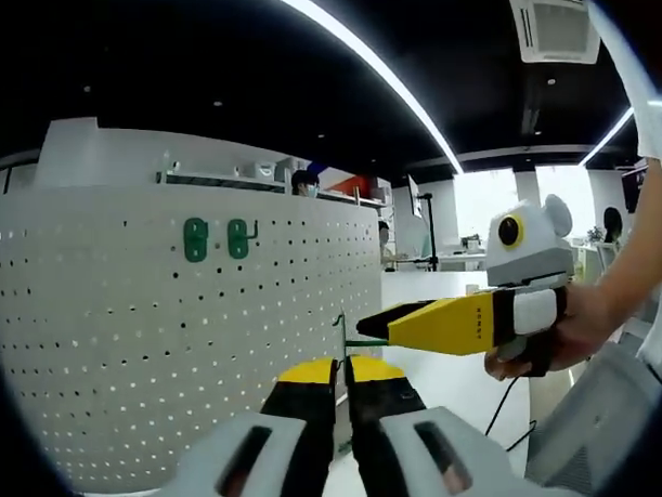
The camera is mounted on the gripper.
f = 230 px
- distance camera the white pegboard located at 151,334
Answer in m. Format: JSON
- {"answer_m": 0.16}
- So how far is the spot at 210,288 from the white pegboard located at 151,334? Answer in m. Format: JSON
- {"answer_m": 0.08}
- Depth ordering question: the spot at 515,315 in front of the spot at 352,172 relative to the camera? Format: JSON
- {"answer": true}
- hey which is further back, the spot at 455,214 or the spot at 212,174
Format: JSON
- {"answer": "spot at 455,214"}
